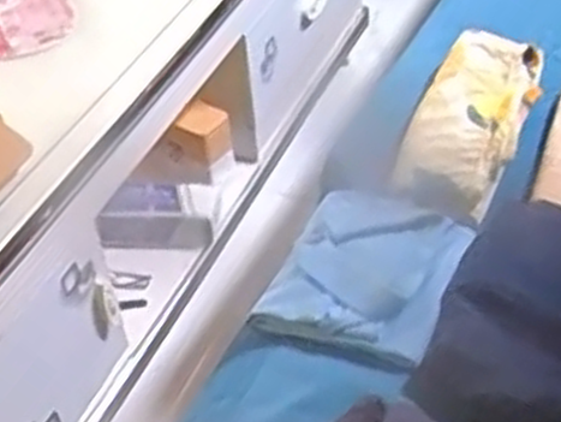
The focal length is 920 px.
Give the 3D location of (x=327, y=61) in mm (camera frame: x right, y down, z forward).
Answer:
(95, -300, 1893)

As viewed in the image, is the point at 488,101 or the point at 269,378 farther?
the point at 488,101

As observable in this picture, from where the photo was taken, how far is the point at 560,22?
4.898 ft

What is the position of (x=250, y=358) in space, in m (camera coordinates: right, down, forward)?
(-0.030, 0.145, 0.900)

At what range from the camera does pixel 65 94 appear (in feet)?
7.626

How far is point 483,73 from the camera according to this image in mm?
1228

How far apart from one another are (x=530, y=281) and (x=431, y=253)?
0.109 metres

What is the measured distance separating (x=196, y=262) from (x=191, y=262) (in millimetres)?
13

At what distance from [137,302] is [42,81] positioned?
1.097 meters

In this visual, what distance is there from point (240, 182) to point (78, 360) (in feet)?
1.973

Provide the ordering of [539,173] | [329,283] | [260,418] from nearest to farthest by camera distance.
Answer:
[260,418]
[329,283]
[539,173]

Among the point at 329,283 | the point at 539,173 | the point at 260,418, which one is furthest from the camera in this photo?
the point at 539,173

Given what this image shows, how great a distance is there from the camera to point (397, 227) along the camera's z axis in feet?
3.319

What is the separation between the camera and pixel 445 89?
1.244 meters

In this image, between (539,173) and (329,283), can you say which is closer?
(329,283)

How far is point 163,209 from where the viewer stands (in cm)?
163.2

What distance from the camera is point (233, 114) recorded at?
1.731 metres

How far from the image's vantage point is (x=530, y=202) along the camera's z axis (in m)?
1.109

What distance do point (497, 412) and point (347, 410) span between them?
0.448 feet

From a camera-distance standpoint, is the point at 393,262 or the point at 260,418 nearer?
the point at 260,418

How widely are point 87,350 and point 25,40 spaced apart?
0.466 metres

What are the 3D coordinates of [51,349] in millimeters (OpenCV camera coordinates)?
(-299, 180, 1191)

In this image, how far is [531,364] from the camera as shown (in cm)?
87.1
